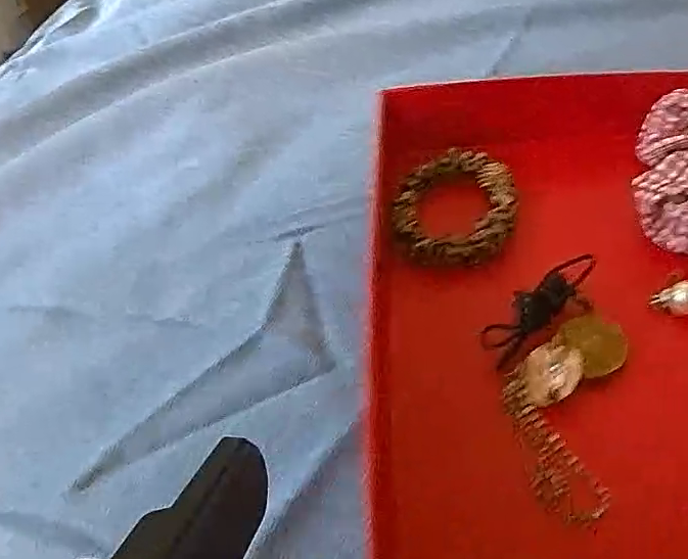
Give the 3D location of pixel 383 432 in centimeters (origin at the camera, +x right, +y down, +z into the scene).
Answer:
(1.0, 4.3, 17.4)

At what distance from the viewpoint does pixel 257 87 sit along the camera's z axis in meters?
0.360

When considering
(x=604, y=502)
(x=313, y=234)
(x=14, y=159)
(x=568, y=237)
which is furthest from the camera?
(x=14, y=159)

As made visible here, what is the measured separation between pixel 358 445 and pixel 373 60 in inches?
10.21

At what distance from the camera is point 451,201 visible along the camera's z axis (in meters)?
0.258

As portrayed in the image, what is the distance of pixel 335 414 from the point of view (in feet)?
0.648

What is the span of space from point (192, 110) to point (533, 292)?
0.792 ft

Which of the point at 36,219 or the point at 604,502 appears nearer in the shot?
the point at 604,502

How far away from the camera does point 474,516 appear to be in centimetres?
16.2

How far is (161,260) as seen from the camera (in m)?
0.273

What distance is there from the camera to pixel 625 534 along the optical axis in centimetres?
14.7

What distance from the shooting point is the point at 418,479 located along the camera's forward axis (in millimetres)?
174

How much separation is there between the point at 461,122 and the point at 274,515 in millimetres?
189

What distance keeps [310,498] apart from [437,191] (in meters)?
0.143

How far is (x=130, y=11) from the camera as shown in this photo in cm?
54.2

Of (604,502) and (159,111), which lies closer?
(604,502)

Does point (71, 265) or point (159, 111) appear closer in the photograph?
point (71, 265)

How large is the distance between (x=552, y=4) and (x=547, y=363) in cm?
31.7

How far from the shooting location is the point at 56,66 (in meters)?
0.467

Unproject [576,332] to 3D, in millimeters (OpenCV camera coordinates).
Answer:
(74, 17, 192)

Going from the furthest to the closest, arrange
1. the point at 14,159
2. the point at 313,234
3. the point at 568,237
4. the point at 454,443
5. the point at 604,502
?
1. the point at 14,159
2. the point at 313,234
3. the point at 568,237
4. the point at 454,443
5. the point at 604,502

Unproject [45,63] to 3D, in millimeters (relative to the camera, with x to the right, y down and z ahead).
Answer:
(-269, -179, 483)

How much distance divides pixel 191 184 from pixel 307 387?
146mm
